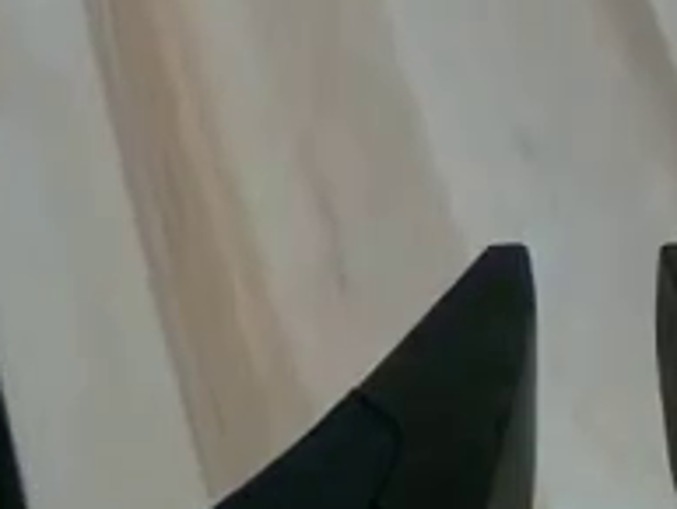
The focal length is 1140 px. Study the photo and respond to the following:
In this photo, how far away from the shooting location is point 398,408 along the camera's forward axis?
74mm

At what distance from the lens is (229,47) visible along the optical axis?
8.66 inches

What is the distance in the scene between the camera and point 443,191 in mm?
185

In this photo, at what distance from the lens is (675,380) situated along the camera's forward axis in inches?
3.79

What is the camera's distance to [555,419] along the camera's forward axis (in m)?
0.174

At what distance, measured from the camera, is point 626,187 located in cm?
16.2

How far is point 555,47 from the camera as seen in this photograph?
168mm

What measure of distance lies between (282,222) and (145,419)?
5.8cm

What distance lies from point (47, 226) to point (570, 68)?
5.57 inches

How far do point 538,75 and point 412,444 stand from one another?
0.111 meters

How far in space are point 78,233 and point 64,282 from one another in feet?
0.039

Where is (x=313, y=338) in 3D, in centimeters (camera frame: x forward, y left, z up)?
(20.9, 0.3, -1.4)

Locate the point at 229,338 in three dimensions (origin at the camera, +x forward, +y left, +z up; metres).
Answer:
(0.225, 0.020, -0.015)

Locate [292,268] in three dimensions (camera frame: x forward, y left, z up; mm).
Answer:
(212, 7, -2)

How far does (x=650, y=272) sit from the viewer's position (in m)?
0.160

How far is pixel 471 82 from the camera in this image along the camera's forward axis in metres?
0.180
